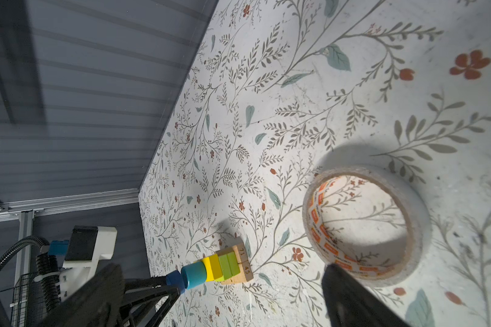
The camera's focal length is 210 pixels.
The forward offset of the blue cylinder @ (x=194, y=271) from the gripper's fingertips along the gripper's pointing direction is 0.132 m.
The approach-axis offset between the TCP and the tape roll @ (x=366, y=222) is 0.076 m.
Relative to the jaws, the side-to-side position of the tape roll @ (x=366, y=222) is 0.130 m to the right.
